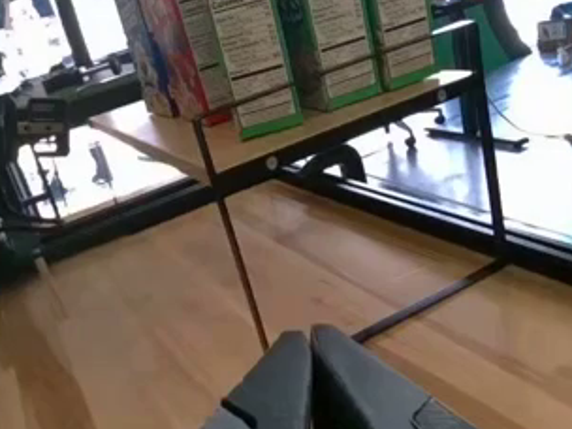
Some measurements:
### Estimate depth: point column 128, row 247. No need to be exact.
I'd estimate 704 millimetres.

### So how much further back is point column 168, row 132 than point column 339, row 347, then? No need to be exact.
Point column 168, row 132 is 408 millimetres farther back.

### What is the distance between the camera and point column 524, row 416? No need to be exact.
Somewhere near 325 millimetres.

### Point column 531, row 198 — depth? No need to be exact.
Maybe 2579 millimetres.

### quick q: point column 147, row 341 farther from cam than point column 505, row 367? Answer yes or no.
yes

